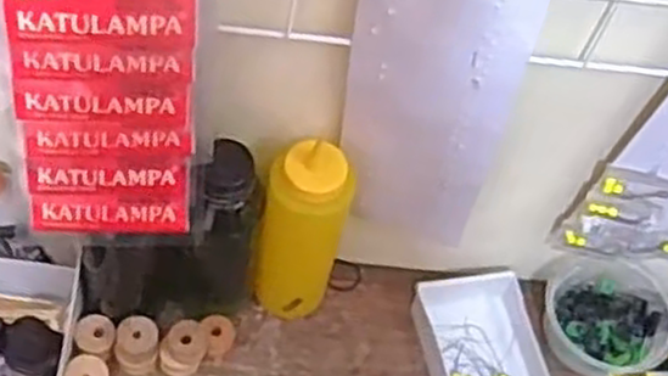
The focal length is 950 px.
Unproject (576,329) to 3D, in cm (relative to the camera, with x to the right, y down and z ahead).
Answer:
(18.8, 11.1, 76.3)

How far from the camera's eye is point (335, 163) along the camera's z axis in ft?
2.075

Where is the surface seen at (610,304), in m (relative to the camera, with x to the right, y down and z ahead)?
(0.219, 0.093, 0.779)

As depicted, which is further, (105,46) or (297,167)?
(297,167)

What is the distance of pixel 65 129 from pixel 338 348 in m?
0.319

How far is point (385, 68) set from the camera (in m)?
0.568

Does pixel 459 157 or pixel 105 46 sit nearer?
pixel 105 46

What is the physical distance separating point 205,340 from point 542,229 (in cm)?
27.6

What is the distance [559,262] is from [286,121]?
11.16 inches

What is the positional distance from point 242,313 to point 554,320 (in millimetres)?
245

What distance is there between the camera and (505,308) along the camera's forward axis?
0.807m

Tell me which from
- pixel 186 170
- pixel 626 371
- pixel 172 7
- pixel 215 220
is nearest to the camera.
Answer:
pixel 172 7

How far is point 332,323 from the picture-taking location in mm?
781

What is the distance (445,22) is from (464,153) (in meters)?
0.115

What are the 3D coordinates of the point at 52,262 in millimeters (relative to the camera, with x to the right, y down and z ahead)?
(-214, 56, 711)

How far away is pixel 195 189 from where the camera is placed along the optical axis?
60.2 centimetres

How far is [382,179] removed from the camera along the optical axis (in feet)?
2.171

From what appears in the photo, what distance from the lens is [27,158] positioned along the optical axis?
56.5 centimetres

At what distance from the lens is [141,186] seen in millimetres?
592

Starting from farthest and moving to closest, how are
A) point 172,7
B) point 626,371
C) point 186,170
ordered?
point 626,371, point 186,170, point 172,7

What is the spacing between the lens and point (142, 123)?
55.5 centimetres

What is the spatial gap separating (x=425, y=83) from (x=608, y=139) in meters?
0.174

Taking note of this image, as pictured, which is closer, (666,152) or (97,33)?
(97,33)
